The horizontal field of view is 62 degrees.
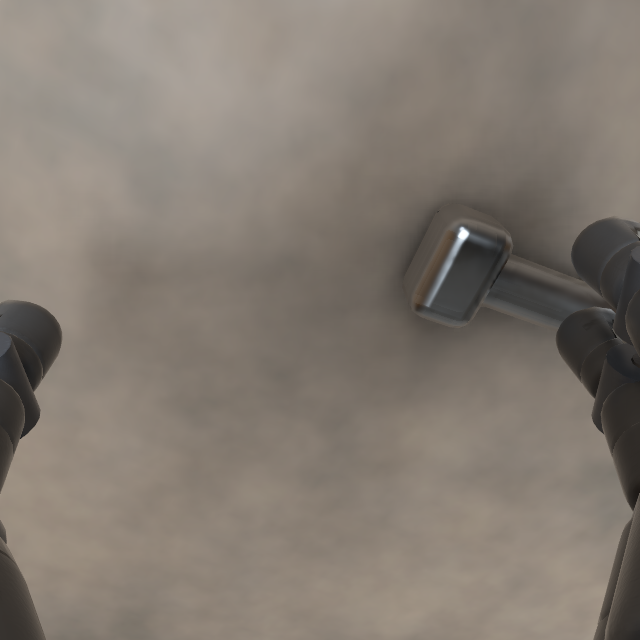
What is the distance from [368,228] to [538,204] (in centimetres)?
5.3

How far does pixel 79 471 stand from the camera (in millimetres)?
214

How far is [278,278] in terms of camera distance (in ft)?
0.576

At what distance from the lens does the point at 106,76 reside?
14.5 cm

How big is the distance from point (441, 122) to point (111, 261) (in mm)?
110

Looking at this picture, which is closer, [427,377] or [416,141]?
[416,141]

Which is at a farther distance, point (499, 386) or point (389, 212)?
point (499, 386)

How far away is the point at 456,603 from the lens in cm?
26.3

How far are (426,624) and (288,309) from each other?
193 mm

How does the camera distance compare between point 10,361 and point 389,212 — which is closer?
point 10,361

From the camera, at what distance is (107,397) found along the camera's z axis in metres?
0.197

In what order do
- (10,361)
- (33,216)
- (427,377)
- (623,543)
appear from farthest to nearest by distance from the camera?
(427,377) > (33,216) > (10,361) > (623,543)

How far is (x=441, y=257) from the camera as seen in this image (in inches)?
5.96

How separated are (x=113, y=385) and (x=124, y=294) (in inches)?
1.51

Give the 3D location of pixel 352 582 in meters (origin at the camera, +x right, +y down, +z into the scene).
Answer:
(0.015, 0.125, 0.253)

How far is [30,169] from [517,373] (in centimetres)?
17.5

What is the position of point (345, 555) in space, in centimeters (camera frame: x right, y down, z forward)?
(1.2, 10.8, 24.3)

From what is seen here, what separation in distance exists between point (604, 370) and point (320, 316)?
94mm

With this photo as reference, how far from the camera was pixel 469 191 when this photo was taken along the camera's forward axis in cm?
16.3

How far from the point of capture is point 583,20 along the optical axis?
141mm

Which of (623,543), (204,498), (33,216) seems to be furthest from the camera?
(204,498)

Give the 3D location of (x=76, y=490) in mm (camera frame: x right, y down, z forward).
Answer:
(-100, 70, 219)

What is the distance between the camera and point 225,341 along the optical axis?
187 mm
